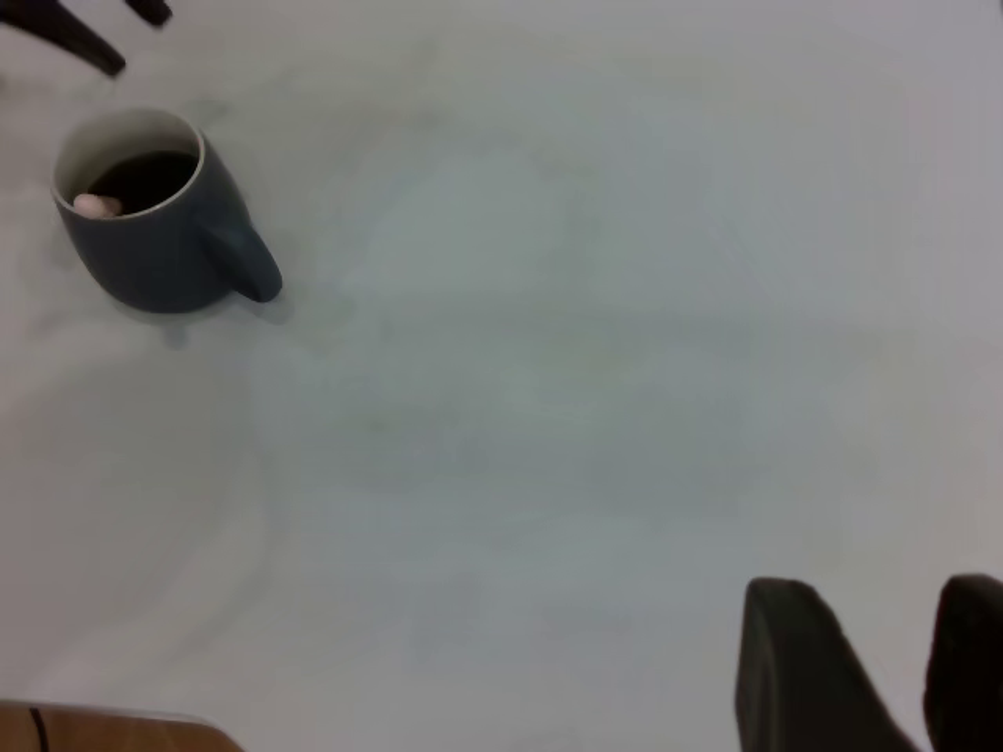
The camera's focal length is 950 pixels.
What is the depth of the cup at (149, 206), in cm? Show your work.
Physical size ≈ 11.5 cm
Endpoints: (103, 117), (201, 306)
Apparent size = √((201 − 103)² + (306 − 117)²) = 213 px
Depth = focal length × physical size ÷ apparent size = 950 × 11.5 ÷ 213 = 51.3 cm
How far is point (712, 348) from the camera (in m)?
0.556
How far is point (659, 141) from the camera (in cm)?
63.8
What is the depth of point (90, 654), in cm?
46.6
